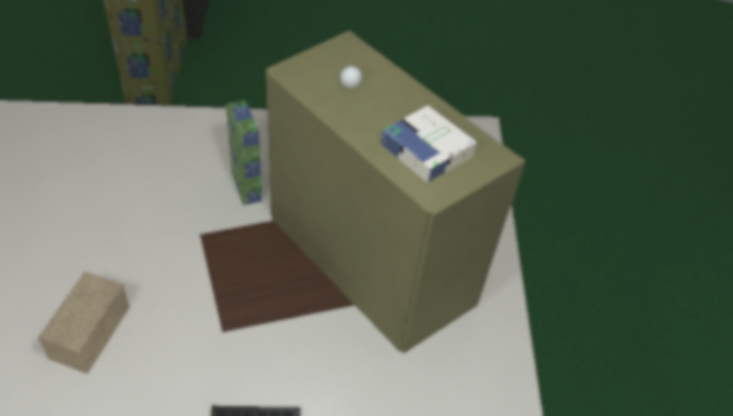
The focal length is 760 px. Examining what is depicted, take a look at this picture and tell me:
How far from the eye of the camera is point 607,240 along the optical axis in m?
2.291

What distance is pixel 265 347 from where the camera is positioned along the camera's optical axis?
3.799 feet

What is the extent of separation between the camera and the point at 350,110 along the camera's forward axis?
3.486 ft

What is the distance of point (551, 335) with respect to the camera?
205.1 cm

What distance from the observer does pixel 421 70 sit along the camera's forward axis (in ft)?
9.106

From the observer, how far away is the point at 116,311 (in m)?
1.141

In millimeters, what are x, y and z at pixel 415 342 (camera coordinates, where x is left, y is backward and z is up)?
(-73, -1171, -205)

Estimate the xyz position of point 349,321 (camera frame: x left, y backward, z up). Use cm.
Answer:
(2.7, -120.4, -18.0)

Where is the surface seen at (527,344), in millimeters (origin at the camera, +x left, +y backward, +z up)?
(-243, -1204, -209)

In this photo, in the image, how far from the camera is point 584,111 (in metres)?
2.669

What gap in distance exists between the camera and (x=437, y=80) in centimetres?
274.1

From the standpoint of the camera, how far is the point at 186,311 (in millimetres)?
1191
